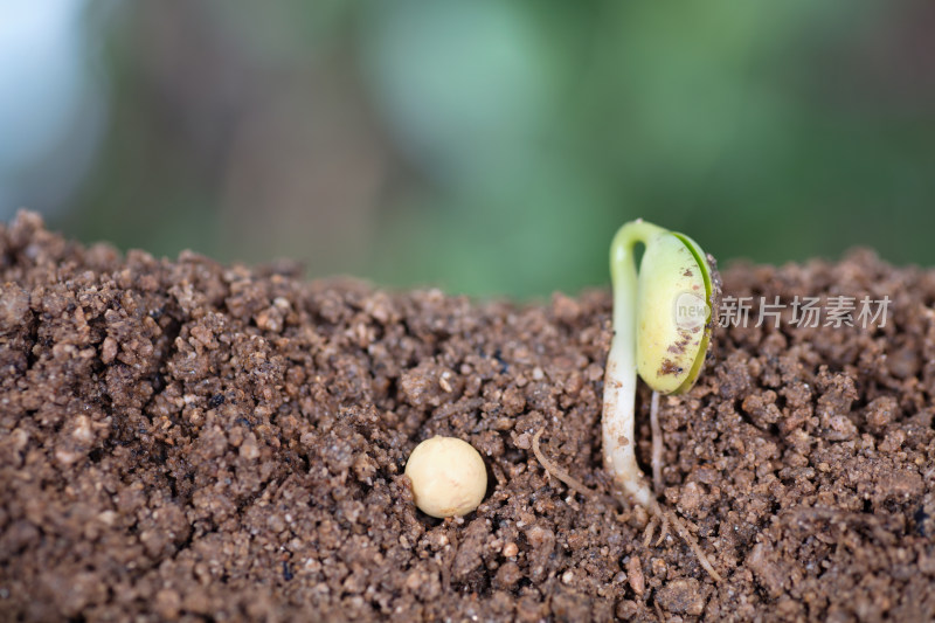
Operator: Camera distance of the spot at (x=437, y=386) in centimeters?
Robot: 9.8 cm
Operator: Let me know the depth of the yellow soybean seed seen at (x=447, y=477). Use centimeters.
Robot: 8.9 cm
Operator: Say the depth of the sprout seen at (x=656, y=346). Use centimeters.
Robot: 9.1 cm
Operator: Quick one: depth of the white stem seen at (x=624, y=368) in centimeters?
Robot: 9.6 cm
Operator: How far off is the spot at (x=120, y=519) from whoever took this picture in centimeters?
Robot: 8.3 cm
